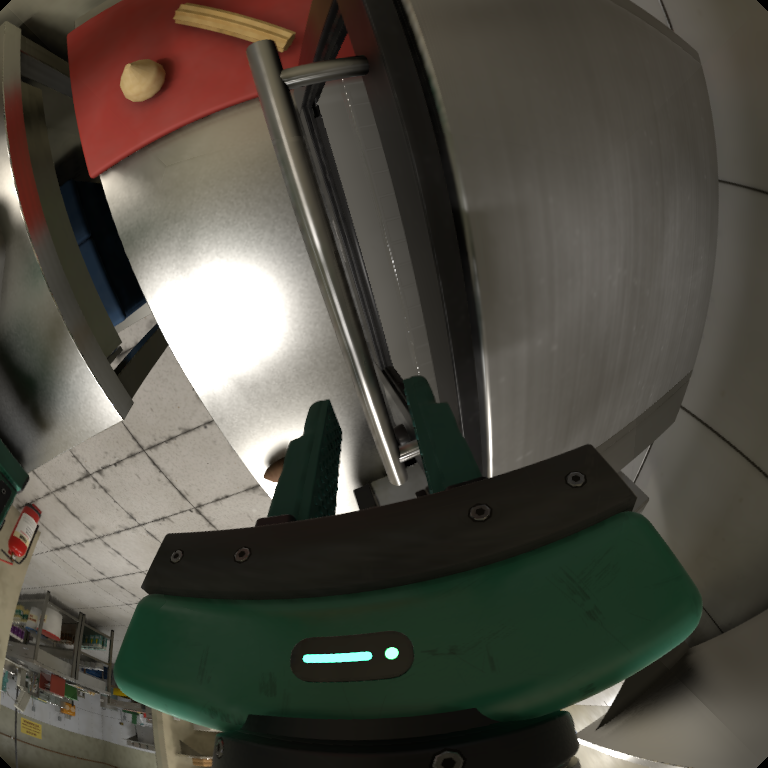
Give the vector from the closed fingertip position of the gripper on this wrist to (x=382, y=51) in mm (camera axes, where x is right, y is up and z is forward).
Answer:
(5, 127, -82)

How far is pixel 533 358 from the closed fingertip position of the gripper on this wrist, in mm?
86

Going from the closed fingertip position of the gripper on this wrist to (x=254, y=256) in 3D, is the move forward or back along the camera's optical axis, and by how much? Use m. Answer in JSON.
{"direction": "forward", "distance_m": 0.163}

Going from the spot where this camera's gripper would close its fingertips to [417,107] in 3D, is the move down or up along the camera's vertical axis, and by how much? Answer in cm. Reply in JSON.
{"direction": "up", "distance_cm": 10.9}

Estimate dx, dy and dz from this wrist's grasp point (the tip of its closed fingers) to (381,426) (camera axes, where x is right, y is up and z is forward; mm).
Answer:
(5, -11, 12)

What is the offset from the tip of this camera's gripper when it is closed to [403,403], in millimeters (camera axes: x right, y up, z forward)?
(25, -8, 164)

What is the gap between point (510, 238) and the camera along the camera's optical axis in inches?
4.60

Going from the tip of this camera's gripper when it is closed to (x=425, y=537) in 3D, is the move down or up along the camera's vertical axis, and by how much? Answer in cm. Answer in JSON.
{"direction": "down", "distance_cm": 1.7}

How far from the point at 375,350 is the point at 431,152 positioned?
0.892 ft

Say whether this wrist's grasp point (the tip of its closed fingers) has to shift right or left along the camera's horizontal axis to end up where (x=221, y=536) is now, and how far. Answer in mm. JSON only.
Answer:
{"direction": "left", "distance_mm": 33}

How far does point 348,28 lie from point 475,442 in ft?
0.716

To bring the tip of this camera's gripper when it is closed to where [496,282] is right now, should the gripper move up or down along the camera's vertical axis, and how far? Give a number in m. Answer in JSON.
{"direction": "up", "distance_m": 0.053}

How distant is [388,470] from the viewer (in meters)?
0.185

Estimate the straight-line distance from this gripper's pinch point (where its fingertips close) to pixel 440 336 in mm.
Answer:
46

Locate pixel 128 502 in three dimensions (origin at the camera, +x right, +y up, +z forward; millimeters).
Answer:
(-1481, -687, 1369)

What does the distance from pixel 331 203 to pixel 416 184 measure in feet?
0.672

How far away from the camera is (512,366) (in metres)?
0.151

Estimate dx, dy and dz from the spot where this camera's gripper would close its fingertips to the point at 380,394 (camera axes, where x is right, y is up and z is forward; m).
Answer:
(0.004, 0.006, 0.004)

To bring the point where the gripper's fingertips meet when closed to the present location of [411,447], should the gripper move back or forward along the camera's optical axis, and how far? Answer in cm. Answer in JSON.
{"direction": "forward", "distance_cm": 3.1}

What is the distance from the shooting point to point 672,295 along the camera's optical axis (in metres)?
0.175
